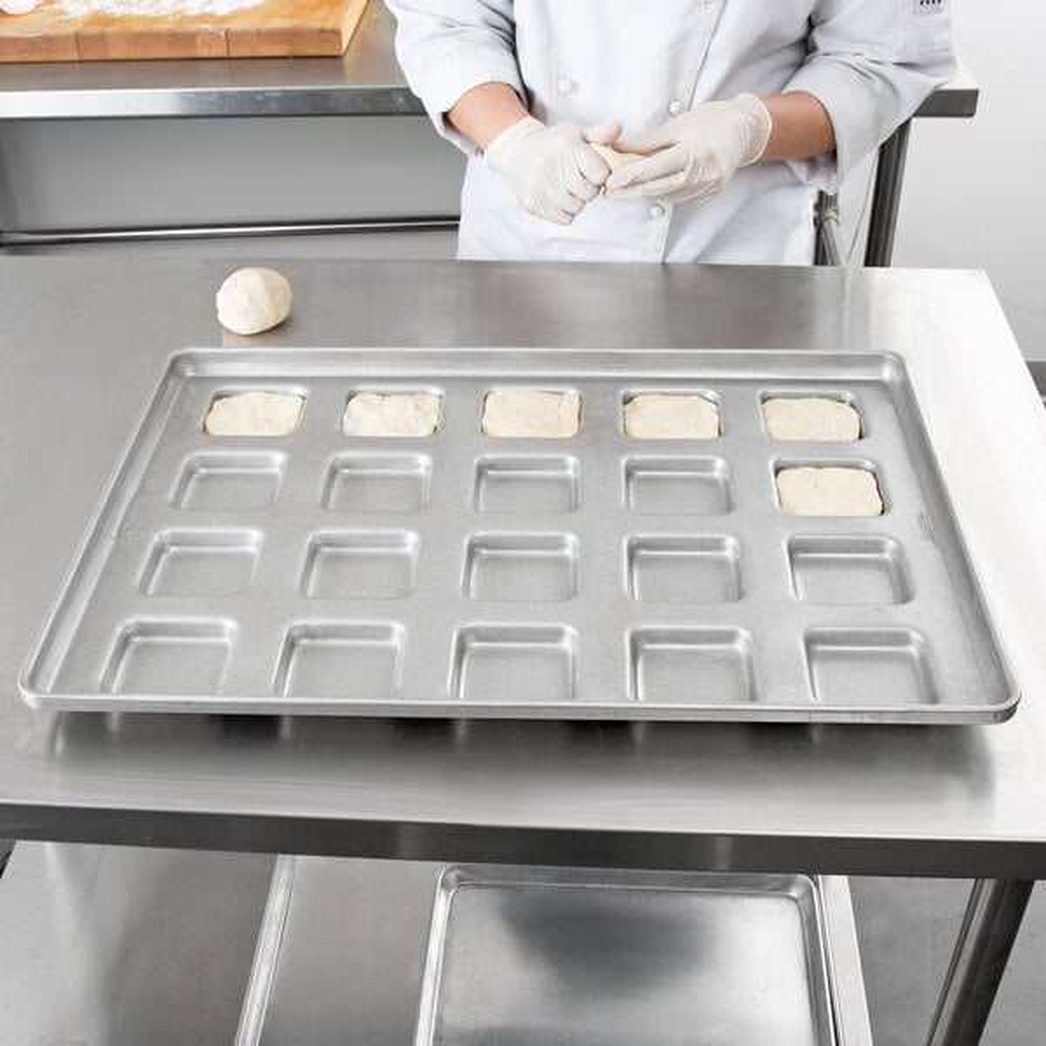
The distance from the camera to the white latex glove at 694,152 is 1.75 m.
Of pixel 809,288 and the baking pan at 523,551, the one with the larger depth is pixel 809,288.
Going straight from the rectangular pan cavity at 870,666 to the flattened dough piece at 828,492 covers 0.18 m.
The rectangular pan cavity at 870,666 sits 1.33 m from the camera.
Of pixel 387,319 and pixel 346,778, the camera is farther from pixel 387,319.
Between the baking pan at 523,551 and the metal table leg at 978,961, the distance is 0.49 m.
